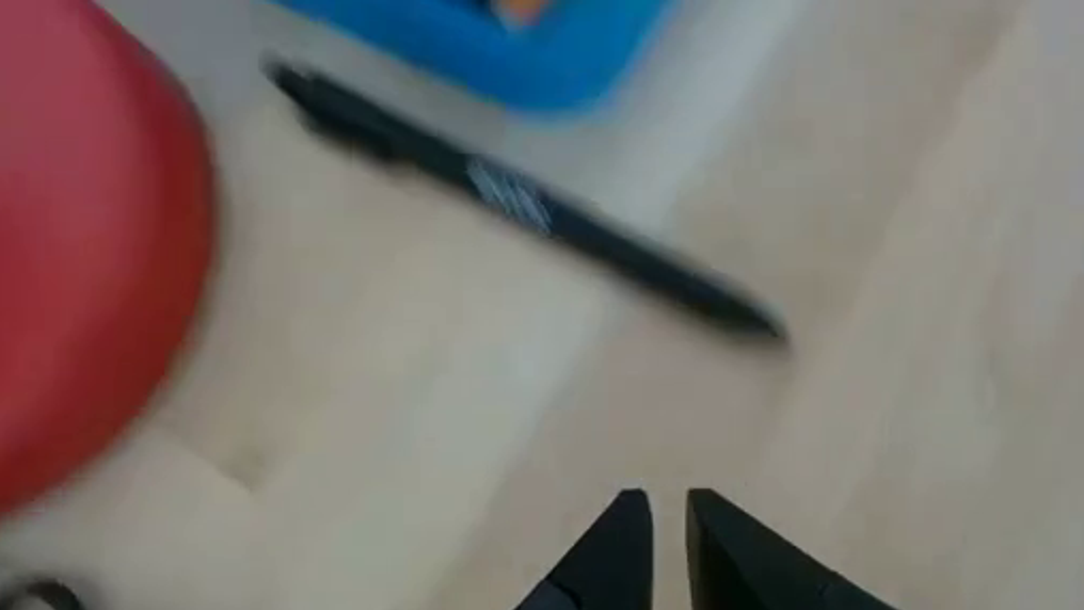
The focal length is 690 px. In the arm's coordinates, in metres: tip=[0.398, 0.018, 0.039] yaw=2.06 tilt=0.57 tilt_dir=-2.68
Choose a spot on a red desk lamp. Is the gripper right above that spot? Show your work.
Red desk lamp: at (37, 278)
Spot straight below the gripper: (638, 522)
Offset right in the picture ≈ -0.131 m
Offset up in the picture ≈ 0.052 m
Picture right, in the arm's axes = (cos(yaw), sin(yaw)) = (cos(2.06), sin(2.06)) = (-0.470, 0.883)
Picture up, in the arm's axes = (-sin(yaw), cos(yaw)) = (-0.883, -0.470)
Move = offset right × picture right + offset up × picture up = -0.131 × (-0.470, 0.883) + 0.052 × (-0.883, -0.470) = (0.016, -0.140) m
New position = tip + move = (0.398, 0.018) + (0.016, -0.140) = (0.414, -0.122) m
Length of the move = √(0.016² + (-0.140)²) = 0.141 m
Lined up (within 0.02 m)? 0.141 ≥ 0.02, so no
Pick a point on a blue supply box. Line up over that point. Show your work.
Blue supply box: at (547, 77)
Spot straight below the gripper: (638, 522)
Offset right in the picture ≈ -0.021 m
Offset up in the picture ≈ 0.101 m
Picture right, in the arm's axes = (cos(yaw), sin(yaw)) = (cos(2.06), sin(2.06)) = (-0.470, 0.883)
Picture up, in the arm's axes = (-sin(yaw), cos(yaw)) = (-0.883, -0.470)
Move = offset right × picture right + offset up × picture up = -0.021 × (-0.470, 0.883) + 0.101 × (-0.883, -0.470) = (-0.079, -0.066) m
New position = tip + move = (0.398, 0.018) + (-0.079, -0.066) = (0.319, -0.048) m
Length of the move = √((-0.079)² + (-0.066)²) = 0.103 m
Already lined up (within 0.02 m)? 0.103 ≥ 0.02, so no
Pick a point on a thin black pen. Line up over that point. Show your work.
Thin black pen: at (528, 210)
Spot straight below the gripper: (638, 522)
Offset right in the picture ≈ -0.027 m
Offset up in the picture ≈ 0.078 m
Picture right, in the arm's axes = (cos(yaw), sin(yaw)) = (cos(2.06), sin(2.06)) = (-0.470, 0.883)
Picture up, in the arm's axes = (-sin(yaw), cos(yaw)) = (-0.883, -0.470)
Move = offset right × picture right + offset up × picture up = -0.027 × (-0.470, 0.883) + 0.078 × (-0.883, -0.470) = (-0.056, -0.061) m
New position = tip + move = (0.398, 0.018) + (-0.056, -0.061) = (0.342, -0.043) m
Length of the move = √((-0.056)² + (-0.061)²) = 0.083 m
Already lined up (within 0.02 m)? 0.083 ≥ 0.02, so no
